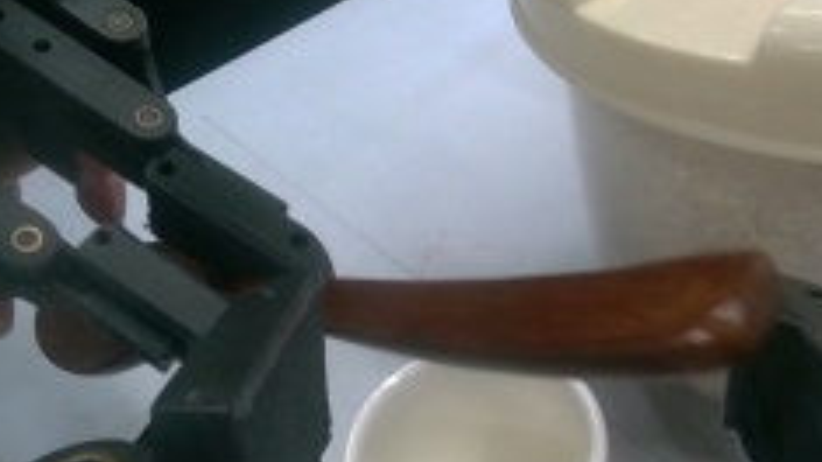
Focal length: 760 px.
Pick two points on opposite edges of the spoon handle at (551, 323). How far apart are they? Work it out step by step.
Physical size ≈ 1.1 cm
Edges: (549, 278), (555, 373)
Size in pixels = √((555 - 549)² + (373 - 278)²) = 95 px
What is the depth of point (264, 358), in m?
0.08
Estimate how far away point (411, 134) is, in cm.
40.8
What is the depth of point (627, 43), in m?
0.15
